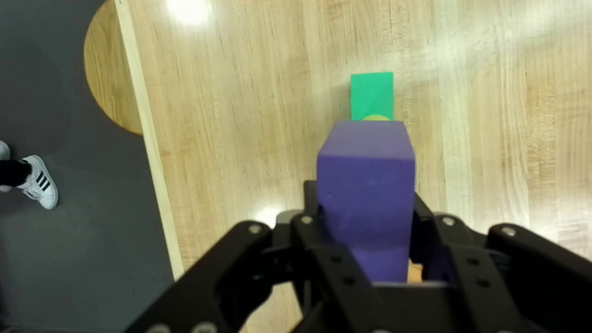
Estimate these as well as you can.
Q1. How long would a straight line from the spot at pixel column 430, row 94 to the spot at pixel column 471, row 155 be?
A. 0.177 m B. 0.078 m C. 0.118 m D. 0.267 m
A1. B. 0.078 m

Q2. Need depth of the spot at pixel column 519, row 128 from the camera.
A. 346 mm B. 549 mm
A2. A. 346 mm

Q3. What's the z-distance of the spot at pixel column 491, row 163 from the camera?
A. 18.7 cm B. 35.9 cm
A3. B. 35.9 cm

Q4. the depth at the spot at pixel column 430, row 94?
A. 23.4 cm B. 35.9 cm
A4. B. 35.9 cm

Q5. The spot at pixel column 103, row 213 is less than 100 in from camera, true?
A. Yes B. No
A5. A. Yes

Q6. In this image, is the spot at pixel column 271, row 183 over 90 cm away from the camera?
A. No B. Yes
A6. A. No

